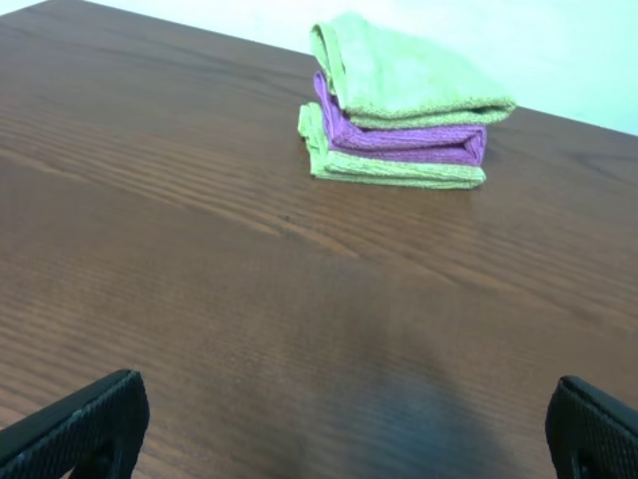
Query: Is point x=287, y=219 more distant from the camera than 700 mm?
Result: No.
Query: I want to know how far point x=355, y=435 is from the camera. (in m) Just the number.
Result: 0.228
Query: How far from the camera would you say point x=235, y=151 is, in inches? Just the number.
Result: 16.0
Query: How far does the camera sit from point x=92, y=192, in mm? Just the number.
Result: 346
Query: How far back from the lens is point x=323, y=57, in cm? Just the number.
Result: 36.5
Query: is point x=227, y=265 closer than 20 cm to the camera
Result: No.
